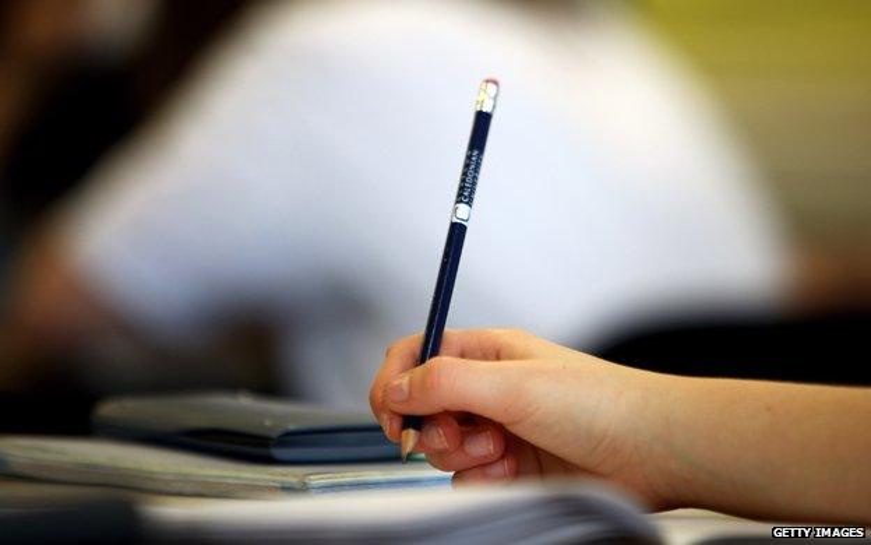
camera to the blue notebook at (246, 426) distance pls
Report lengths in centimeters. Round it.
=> Somewhere near 106 centimeters.
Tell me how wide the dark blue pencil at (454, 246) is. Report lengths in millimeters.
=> Around 6 millimeters across.
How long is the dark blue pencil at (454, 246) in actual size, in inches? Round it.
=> It measures roughly 7 inches.
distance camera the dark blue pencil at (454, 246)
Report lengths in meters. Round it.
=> It's about 0.97 meters away.
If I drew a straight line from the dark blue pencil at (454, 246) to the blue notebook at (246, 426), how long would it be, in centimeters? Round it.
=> Straight line: 16 centimeters.
